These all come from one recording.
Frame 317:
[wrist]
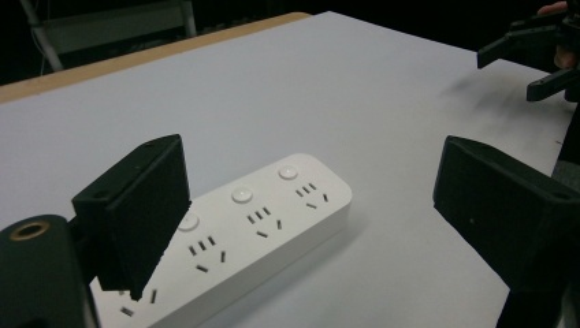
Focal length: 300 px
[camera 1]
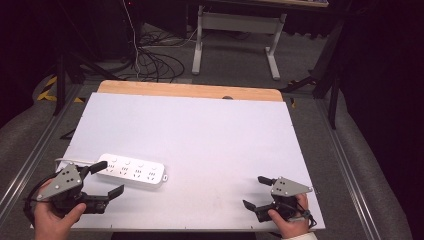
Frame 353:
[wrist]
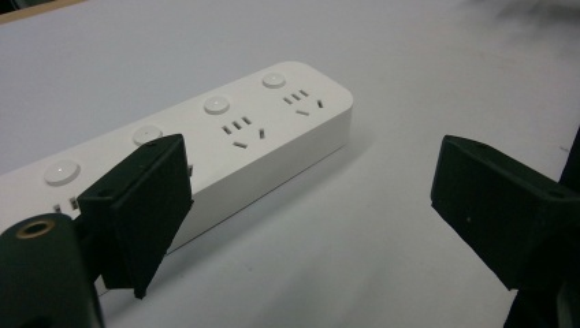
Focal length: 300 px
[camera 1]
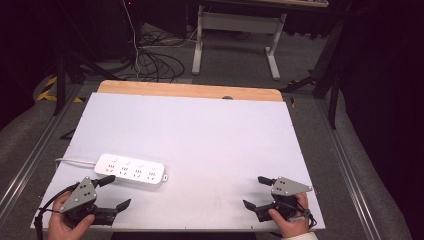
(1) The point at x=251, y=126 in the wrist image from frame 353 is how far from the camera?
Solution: 0.162 meters.
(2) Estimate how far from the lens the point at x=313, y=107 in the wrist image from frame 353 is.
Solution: 0.173 meters.
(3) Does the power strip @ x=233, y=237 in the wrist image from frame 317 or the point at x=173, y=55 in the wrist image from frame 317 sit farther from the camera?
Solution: The point at x=173, y=55 in the wrist image from frame 317.
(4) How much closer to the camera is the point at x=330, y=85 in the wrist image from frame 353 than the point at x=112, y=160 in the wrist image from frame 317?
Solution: 0.095 meters.
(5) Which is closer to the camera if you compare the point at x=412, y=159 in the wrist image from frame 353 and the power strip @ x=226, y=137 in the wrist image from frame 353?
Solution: The power strip @ x=226, y=137 in the wrist image from frame 353.
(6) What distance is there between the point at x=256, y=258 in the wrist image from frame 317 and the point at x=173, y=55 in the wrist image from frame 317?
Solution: 0.466 meters.
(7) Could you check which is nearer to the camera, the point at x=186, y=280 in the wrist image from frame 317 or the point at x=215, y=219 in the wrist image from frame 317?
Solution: The point at x=186, y=280 in the wrist image from frame 317.
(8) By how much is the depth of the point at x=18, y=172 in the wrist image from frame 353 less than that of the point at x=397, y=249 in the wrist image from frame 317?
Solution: 0.083 meters.
